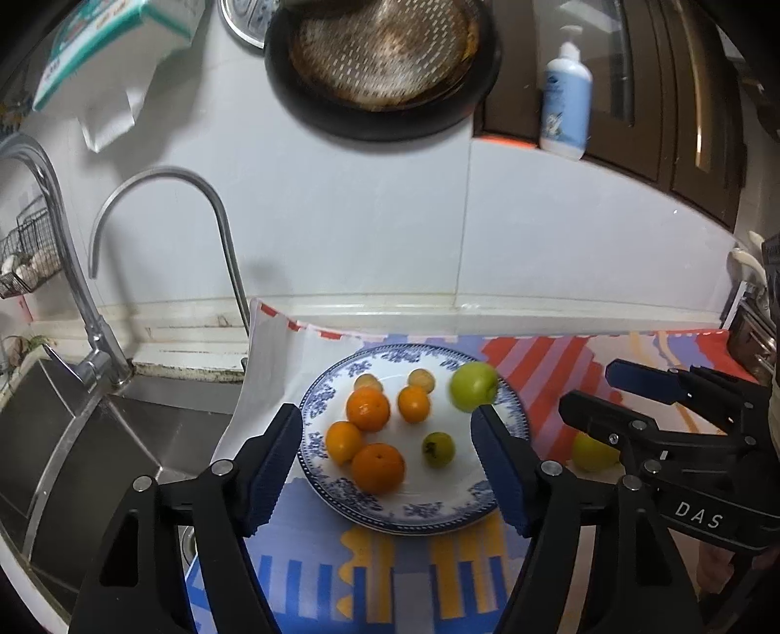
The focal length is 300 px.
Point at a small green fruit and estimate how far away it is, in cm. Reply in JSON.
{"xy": [438, 449], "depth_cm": 22.6}
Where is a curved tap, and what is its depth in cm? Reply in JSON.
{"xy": [226, 244], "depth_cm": 22.0}
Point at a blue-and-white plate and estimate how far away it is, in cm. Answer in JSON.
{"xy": [439, 515], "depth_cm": 19.0}
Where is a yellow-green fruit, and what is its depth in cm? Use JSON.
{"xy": [593, 451], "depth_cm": 19.8}
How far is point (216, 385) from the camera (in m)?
0.332
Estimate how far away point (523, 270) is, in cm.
34.1
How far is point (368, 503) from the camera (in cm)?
20.0
